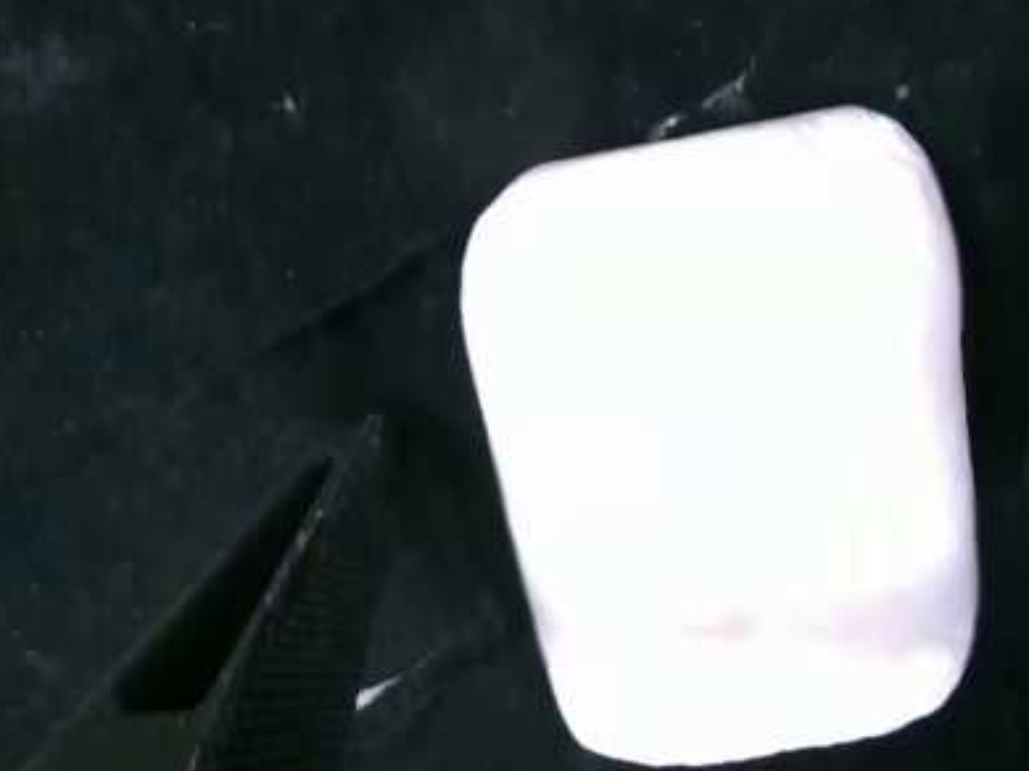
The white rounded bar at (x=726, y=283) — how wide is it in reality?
5.9 centimeters

